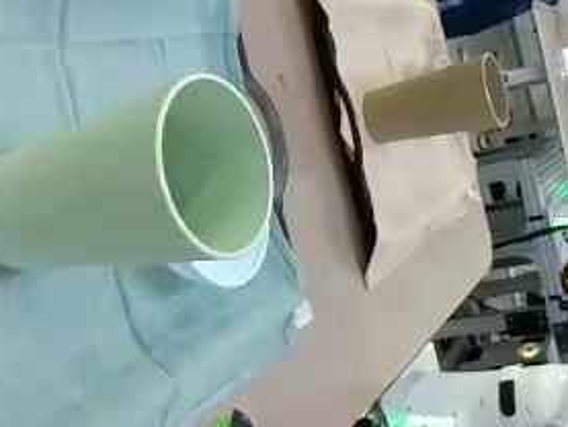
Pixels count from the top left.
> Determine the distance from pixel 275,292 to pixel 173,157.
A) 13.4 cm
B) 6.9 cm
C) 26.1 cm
C
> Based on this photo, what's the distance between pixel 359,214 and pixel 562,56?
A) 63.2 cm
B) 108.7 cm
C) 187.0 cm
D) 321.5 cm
C
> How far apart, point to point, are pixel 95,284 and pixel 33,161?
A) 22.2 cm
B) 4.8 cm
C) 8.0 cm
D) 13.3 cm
D
